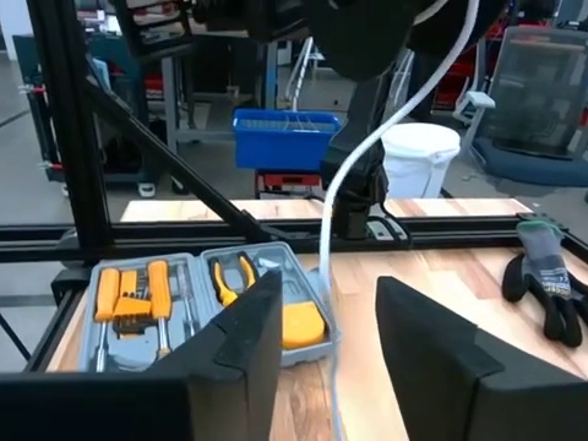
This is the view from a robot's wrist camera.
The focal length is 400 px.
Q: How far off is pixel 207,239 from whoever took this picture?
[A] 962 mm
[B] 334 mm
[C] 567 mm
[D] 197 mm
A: [C] 567 mm
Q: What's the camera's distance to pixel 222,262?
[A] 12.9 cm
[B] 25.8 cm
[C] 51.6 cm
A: [C] 51.6 cm
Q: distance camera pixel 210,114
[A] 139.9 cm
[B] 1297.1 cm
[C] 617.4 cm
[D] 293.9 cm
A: [D] 293.9 cm
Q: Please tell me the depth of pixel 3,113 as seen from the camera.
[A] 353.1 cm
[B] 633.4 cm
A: [A] 353.1 cm
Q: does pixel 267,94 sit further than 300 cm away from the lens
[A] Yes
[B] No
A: [B] No
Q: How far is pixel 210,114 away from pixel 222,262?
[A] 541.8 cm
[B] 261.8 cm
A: [B] 261.8 cm
